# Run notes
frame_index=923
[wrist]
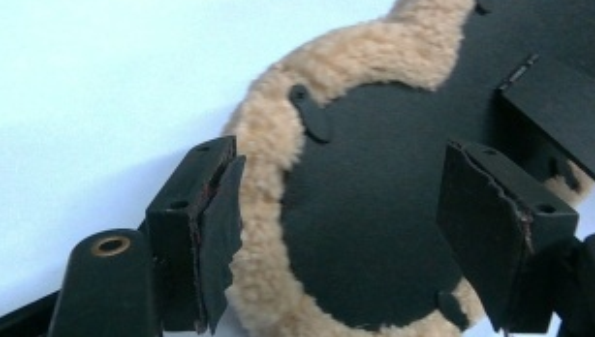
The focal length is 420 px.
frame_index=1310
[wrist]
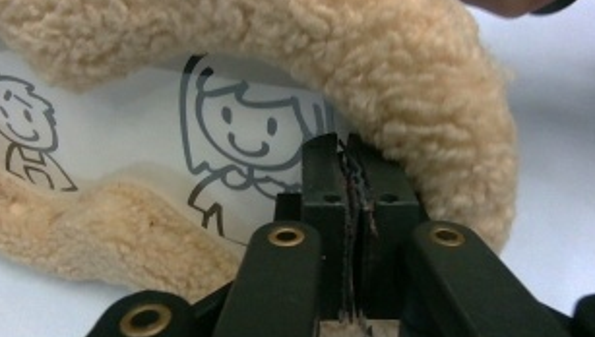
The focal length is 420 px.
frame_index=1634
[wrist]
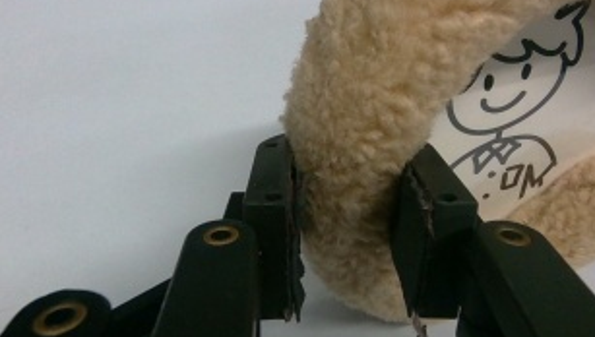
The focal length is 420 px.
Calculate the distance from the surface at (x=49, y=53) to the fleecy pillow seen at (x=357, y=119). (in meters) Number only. 0.210
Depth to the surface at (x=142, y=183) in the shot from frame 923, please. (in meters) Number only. 0.191
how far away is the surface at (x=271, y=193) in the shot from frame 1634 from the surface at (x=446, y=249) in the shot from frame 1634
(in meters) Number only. 0.034
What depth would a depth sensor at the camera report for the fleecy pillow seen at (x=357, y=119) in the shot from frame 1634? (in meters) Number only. 0.086
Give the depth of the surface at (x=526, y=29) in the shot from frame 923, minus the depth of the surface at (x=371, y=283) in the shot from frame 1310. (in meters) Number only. 0.097
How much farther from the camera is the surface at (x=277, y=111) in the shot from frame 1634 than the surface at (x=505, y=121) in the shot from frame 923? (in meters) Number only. 0.027
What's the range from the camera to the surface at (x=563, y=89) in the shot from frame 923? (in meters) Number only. 0.168
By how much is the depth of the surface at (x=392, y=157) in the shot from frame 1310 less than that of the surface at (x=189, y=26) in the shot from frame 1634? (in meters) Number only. 0.164
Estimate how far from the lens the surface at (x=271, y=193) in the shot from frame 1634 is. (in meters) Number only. 0.081
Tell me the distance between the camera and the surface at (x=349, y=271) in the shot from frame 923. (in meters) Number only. 0.153
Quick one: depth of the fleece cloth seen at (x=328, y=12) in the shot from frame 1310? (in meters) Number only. 0.074
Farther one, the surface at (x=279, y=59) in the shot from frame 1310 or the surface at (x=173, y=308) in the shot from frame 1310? surface at (x=279, y=59) in the shot from frame 1310
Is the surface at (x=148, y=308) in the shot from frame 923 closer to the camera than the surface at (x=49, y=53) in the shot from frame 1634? yes
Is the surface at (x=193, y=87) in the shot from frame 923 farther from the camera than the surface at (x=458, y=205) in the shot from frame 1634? yes
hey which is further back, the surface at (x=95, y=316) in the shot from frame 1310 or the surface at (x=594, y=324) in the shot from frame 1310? surface at (x=95, y=316) in the shot from frame 1310
